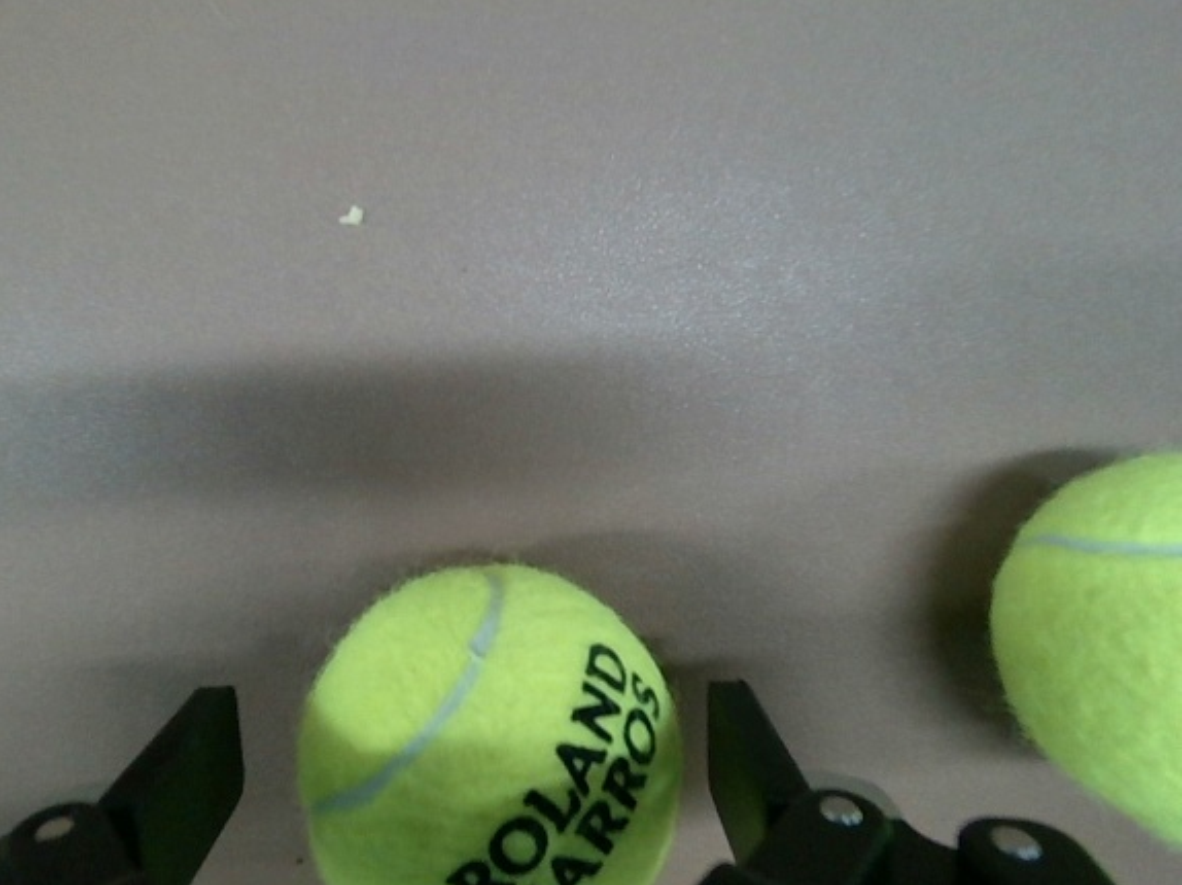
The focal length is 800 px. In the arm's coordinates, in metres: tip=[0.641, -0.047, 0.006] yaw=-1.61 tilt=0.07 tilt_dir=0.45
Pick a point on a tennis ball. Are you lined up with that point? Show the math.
Tennis ball: pixel (489, 739)
Going straight down, the gripper lands at: (475, 702)
Offset right in the picture: about 0.006 m
Offset up in the picture: about 0.014 m, ignoring height (the point only appears below the landing spot because of the viewpoint)
Picture right, in the arm's axes = (cos(yaw), sin(yaw)) = (cos(-1.61), sin(-1.61)) = (-0.039, -0.999)
Picture up, in the arm's axes = (-sin(yaw), cos(yaw)) = (0.999, -0.039)
Move = offset right * picture right + offset up * picture up = 0.006 * (-0.039, -0.999) + 0.014 * (0.999, -0.039) = (0.014, -0.007) m
New position = tip + move = (0.641, -0.047) + (0.014, -0.007) = (0.655, -0.054) m
Distance to move = sqrt(0.014^2 + (-0.007)^2) = 0.016 m
Lined up (within 0.02 m)? 0.016 < 0.02, so yes
